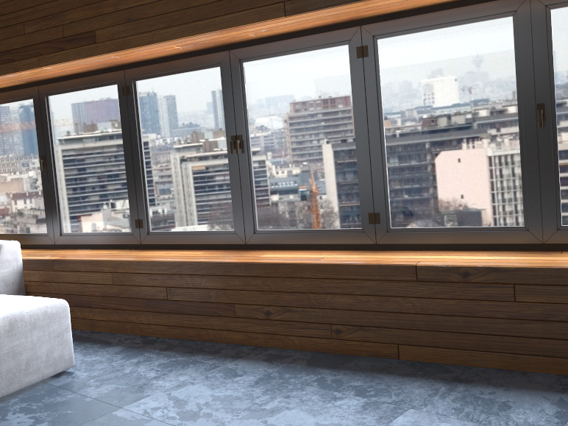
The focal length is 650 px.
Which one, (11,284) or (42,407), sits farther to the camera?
(11,284)

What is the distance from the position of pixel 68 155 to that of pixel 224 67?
5.53ft

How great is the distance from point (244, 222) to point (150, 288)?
2.58 feet

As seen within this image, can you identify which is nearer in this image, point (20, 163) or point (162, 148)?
point (162, 148)

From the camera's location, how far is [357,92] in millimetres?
4044

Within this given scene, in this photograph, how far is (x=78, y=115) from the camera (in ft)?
17.1

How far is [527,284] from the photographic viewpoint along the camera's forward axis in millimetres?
3282

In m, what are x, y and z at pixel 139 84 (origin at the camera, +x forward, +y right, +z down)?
(4.87, -1.09, -0.97)

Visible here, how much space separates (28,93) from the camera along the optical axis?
542 centimetres

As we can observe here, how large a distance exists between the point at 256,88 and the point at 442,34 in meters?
1.27

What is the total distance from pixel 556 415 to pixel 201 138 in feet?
9.47

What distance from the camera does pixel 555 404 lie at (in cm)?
291

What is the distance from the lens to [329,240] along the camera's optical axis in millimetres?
4256

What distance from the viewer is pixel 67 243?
17.8ft

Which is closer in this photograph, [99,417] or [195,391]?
[99,417]

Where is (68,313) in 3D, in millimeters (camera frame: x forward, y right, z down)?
(3800, -1273, 590)

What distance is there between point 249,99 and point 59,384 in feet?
7.12

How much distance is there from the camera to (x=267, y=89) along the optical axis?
4358 millimetres

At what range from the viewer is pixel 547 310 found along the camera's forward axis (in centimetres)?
325

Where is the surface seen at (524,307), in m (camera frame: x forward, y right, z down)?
(3.29, 1.19, 0.47)

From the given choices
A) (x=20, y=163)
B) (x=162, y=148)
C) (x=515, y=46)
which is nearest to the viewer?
(x=515, y=46)

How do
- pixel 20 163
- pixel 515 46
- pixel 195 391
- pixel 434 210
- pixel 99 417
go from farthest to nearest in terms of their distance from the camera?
pixel 20 163 → pixel 434 210 → pixel 515 46 → pixel 195 391 → pixel 99 417

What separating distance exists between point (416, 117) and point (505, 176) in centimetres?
62
